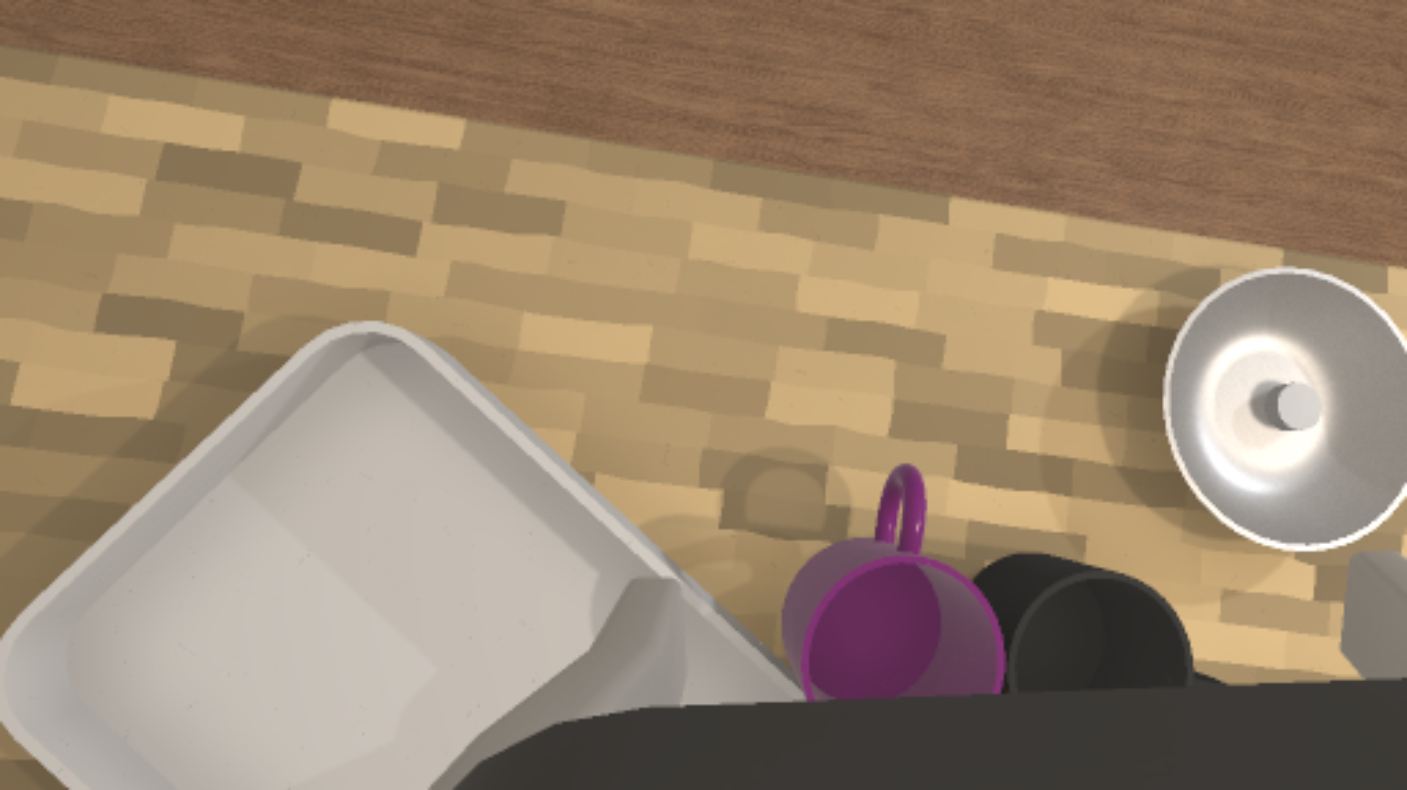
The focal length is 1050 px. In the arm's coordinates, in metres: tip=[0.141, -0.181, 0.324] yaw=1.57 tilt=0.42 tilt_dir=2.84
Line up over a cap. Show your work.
Cap: pixel (1293, 407)
Spot straight below the gripper: (787, 506)
Error right in the picture: about 0.261 m
Error up in the picture: about 0.040 m
Picture right, in the arm's axes = (cos(yaw), sin(yaw)) = (cos(1.57), sin(1.57)) = (0.001, 1.000)
Picture up, in the arm's axes = (-sin(yaw), cos(yaw)) = (-1.000, 0.001)
Move = error right * picture right + error up * picture up = 0.261 * (0.001, 1.000) + 0.040 * (-1.000, 0.001) = (-0.040, 0.261) m
Goal = tip + move = (0.141, -0.181) + (-0.040, 0.261) = (0.101, 0.080) m
Distance to move = sqrt((-0.040)^2 + 0.261^2) = 0.264 m
Already lined up (within 0.02 m)? 0.264 >= 0.02, so no
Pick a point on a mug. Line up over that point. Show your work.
Mug: pixel (890, 613)
Spot straight below the gripper: (787, 506)
Error right in the picture: about 0.048 m
Error up in the picture: about -0.053 m
Picture right, in the arm's axes = (cos(yaw), sin(yaw)) = (cos(1.57), sin(1.57)) = (0.001, 1.000)
Picture up, in the arm's axes = (-sin(yaw), cos(yaw)) = (-1.000, 0.001)
Move = error right * picture right + error up * picture up = 0.048 * (0.001, 1.000) + (-0.053) * (-1.000, 0.001) = (0.053, 0.048) m
Goal = tip + move = (0.141, -0.181) + (0.053, 0.048) = (0.194, -0.133) m
Distance to move = sqrt(0.053^2 + 0.048^2) = 0.072 m
Already lined up (within 0.02 m)? 0.072 >= 0.02, so no
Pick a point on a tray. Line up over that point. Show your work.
Tray: pixel (330, 635)
Spot straight below the gripper: (787, 506)
Error right in the picture: about -0.208 m
Error up in the picture: about -0.049 m
Picture right, in the arm's axes = (cos(yaw), sin(yaw)) = (cos(1.57), sin(1.57)) = (0.001, 1.000)
Picture up, in the arm's axes = (-sin(yaw), cos(yaw)) = (-1.000, 0.001)
Move = error right * picture right + error up * picture up = -0.208 * (0.001, 1.000) + (-0.049) * (-1.000, 0.001) = (0.049, -0.208) m
Goal = tip + move = (0.141, -0.181) + (0.049, -0.208) = (0.190, -0.389) m
Distance to move = sqrt(0.049^2 + (-0.208)^2) = 0.214 m
Already lined up (within 0.02 m)? 0.214 >= 0.02, so no
